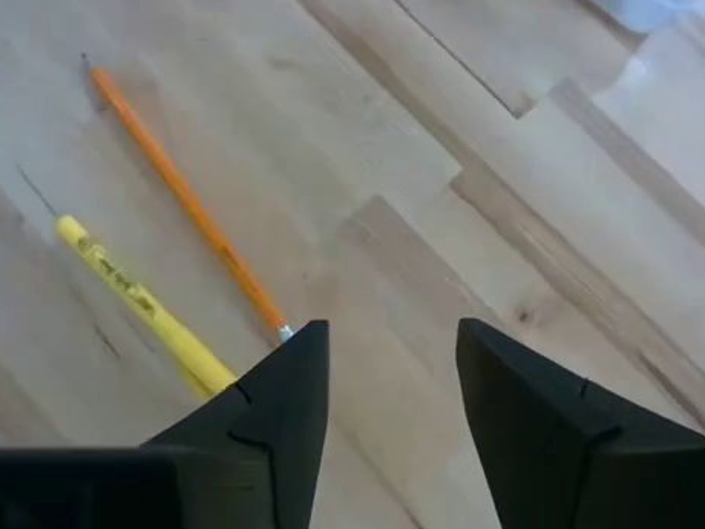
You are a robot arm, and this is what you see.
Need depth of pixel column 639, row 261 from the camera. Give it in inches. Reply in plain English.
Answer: The camera is separated from pixel column 639, row 261 by 10.1 in.
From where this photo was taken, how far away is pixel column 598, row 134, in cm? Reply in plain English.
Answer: Measured from the camera, pixel column 598, row 134 is 27.2 cm away.
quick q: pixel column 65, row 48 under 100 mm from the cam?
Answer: No.
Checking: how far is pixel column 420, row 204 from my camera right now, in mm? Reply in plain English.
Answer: The depth of pixel column 420, row 204 is 252 mm.
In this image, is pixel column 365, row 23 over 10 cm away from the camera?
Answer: Yes.
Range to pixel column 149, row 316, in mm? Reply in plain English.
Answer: Pixel column 149, row 316 lies at roughly 218 mm from the camera.
